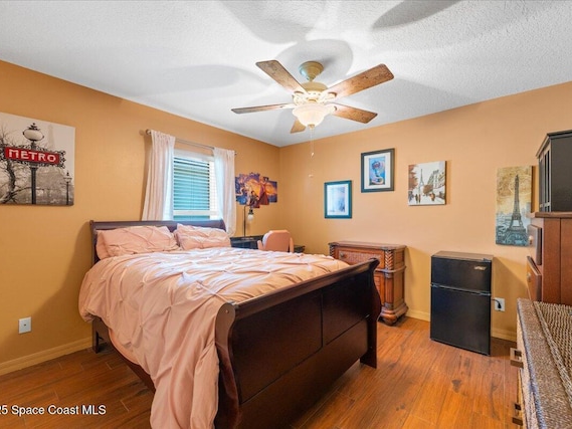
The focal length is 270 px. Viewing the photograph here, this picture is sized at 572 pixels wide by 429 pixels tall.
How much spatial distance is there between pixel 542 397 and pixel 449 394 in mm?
1617

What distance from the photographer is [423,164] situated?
10.8ft

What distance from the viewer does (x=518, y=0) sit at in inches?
60.7

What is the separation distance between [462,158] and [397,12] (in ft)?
6.64

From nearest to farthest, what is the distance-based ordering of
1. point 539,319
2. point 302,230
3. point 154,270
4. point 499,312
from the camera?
point 539,319, point 154,270, point 499,312, point 302,230

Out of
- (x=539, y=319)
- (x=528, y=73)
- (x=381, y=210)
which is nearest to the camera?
(x=539, y=319)

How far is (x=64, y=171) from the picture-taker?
8.44 ft

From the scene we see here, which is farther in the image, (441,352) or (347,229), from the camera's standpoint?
(347,229)

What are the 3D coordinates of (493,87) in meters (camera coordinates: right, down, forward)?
(2.05, -1.25, 2.59)

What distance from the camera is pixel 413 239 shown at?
339 cm

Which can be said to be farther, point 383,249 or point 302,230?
point 302,230

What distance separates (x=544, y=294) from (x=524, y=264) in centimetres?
148

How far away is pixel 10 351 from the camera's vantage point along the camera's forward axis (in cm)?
230

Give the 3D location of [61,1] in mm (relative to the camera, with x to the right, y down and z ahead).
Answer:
(-1350, -1285, 1635)

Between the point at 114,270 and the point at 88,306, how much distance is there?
456 millimetres

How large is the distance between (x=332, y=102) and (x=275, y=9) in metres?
0.84

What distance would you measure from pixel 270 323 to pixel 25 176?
2.57 meters

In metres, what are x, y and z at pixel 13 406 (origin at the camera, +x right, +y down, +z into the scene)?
(-1.87, 1.32, 1.88)

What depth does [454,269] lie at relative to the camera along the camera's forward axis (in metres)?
2.64

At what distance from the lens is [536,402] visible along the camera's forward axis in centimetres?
65

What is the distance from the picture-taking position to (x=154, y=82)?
2.60 meters

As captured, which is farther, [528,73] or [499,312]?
[499,312]

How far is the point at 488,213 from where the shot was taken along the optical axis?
287 cm
